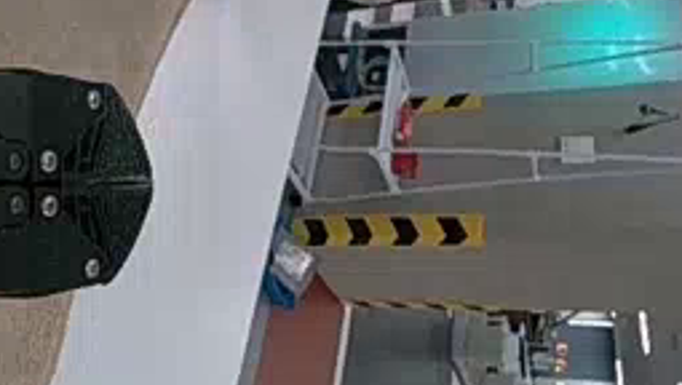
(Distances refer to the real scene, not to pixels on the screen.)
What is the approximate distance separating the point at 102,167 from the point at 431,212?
2179 mm

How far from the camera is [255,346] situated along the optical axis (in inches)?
86.09

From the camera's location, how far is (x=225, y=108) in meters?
0.454

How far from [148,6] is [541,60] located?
246.5cm

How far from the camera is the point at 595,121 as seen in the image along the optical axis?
2300 mm

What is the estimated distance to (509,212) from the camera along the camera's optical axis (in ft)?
7.240

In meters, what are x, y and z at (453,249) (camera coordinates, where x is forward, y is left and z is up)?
(2.350, -0.454, -0.232)

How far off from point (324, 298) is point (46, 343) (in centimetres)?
265.4

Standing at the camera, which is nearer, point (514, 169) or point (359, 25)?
point (514, 169)

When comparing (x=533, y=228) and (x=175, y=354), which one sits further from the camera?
(x=533, y=228)

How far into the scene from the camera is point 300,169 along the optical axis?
7.961 ft

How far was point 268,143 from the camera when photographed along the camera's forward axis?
1.700ft

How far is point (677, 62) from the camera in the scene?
7.670 feet

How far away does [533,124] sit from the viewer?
238.2cm

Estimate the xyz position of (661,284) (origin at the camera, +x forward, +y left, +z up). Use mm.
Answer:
(2349, -1307, -376)

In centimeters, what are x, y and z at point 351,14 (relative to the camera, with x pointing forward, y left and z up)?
(317.3, -5.9, 97.9)

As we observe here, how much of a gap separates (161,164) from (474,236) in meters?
1.977

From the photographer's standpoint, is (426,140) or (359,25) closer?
(426,140)

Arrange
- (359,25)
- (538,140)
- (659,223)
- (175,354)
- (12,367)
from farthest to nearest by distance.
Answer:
(359,25), (538,140), (659,223), (175,354), (12,367)

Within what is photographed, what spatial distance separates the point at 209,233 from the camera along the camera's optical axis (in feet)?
1.395

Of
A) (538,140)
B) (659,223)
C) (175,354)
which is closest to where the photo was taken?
(175,354)

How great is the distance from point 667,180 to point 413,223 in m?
0.937

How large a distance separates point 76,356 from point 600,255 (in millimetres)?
2218
